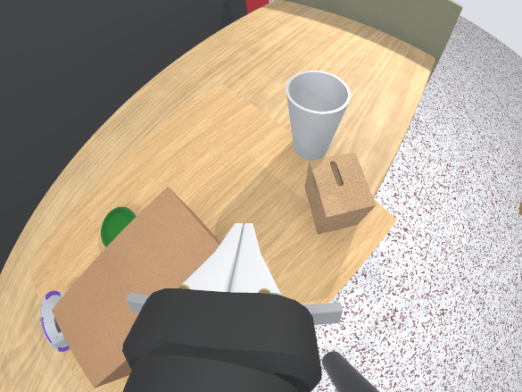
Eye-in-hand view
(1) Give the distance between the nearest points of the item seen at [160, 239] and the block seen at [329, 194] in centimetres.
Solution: 9.7 cm.
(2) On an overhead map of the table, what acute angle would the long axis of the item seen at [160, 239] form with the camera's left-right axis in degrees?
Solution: 45°.
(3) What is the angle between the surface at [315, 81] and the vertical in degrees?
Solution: 6°.
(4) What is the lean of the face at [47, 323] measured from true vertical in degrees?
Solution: 37°.
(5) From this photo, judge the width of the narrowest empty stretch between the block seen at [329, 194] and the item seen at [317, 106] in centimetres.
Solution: 3.2 cm.
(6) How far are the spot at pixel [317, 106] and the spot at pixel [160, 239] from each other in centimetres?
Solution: 25.6 cm.
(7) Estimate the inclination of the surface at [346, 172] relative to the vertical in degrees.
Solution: 90°.
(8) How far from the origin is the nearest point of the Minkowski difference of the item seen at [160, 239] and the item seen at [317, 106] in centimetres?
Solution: 15.4 cm.
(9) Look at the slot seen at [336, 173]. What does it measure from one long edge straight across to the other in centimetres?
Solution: 0.8 cm.
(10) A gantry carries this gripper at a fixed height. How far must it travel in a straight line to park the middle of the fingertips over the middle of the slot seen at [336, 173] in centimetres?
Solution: 11.6 cm.
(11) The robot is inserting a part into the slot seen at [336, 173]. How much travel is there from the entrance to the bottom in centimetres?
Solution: 0.6 cm.
